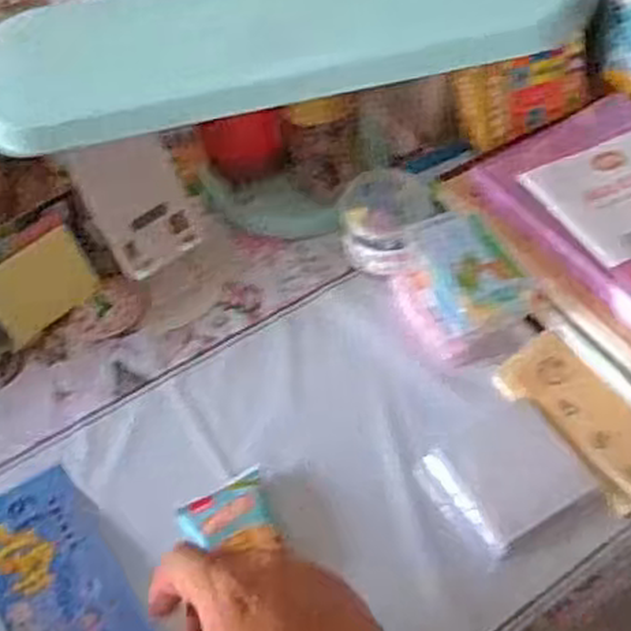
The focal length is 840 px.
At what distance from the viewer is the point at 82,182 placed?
589mm

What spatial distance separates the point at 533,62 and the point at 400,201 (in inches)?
6.67

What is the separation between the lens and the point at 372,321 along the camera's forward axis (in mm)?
641

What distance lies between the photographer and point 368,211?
25.70 inches

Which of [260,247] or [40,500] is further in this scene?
[260,247]

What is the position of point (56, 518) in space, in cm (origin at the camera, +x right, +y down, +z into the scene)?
(-16.7, 12.7, 57.5)

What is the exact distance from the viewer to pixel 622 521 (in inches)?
21.47

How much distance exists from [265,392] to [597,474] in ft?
0.76

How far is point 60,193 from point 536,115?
396 mm

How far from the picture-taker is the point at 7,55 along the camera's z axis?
0.37 m

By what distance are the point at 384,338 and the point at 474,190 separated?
13.8 centimetres

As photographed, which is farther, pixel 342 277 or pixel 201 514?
pixel 342 277

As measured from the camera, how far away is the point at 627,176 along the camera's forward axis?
2.091 ft

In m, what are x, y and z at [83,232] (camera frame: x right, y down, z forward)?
(-0.176, -0.065, 0.643)

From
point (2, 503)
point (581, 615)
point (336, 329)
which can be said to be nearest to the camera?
point (581, 615)

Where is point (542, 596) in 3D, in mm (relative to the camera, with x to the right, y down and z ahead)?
(134, 160, 525)

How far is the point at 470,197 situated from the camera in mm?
651

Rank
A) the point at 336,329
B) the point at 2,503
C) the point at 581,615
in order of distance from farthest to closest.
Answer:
the point at 336,329 > the point at 2,503 > the point at 581,615

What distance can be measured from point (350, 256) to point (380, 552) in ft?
0.73

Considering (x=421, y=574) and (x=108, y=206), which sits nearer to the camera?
(x=421, y=574)

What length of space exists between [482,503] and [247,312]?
22.9cm

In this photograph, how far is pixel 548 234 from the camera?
619 mm

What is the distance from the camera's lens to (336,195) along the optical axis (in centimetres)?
67.0
